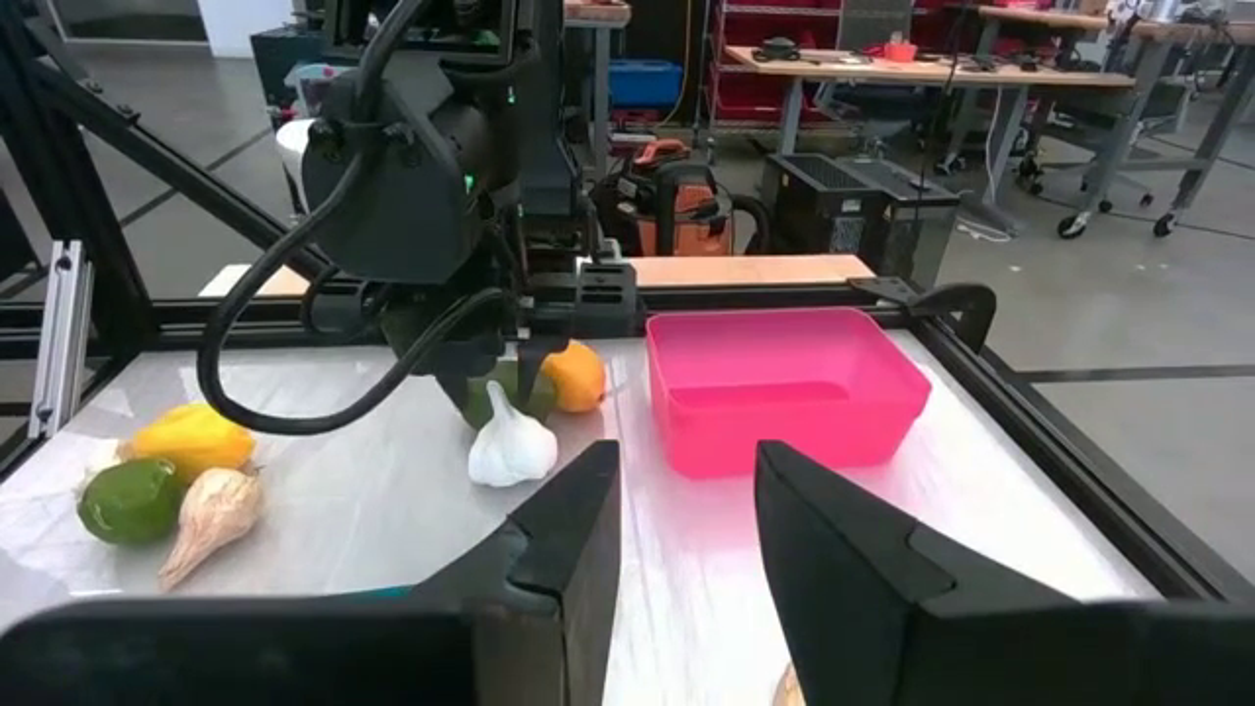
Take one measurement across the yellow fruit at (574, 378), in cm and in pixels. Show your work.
Physical size ~ 3.7 cm
Edge pixels: (557, 386), (602, 366)
Size in pixels = sqrt((602 - 557)**2 + (386 - 366)**2) = 49 px
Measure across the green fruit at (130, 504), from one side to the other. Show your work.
Physical size ~ 4.7 cm
Edge pixels: (130, 461), (130, 544)
Size in pixels = 544 - 461 = 83 px
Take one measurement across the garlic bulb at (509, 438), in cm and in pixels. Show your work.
Physical size ~ 5.3 cm
Edge pixels: (481, 431), (557, 450)
Size in pixels = sqrt((557 - 481)**2 + (450 - 431)**2) = 78 px
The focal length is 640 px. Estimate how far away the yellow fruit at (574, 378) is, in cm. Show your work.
Depth = focal length * physical size / size in pixels = 640 * 3.7 / 49 = 48.3 cm
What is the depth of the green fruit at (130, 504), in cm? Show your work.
Depth = focal length * physical size / size in pixels = 640 * 4.7 / 83 = 36.2 cm
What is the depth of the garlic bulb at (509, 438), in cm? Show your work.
Depth = focal length * physical size / size in pixels = 640 * 5.3 / 78 = 43.5 cm
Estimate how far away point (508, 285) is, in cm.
31.3
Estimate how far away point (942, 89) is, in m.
3.518
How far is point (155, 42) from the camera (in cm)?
529.0
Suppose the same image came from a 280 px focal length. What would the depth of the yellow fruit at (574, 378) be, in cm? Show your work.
Depth = focal length * physical size / size in pixels = 280 * 3.7 / 49 = 21.1 cm
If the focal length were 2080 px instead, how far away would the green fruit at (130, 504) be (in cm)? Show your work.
Depth = focal length * physical size / size in pixels = 2080 * 4.7 / 83 = 117.8 cm
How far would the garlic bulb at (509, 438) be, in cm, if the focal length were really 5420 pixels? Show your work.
Depth = focal length * physical size / size in pixels = 5420 * 5.3 / 78 = 368.3 cm
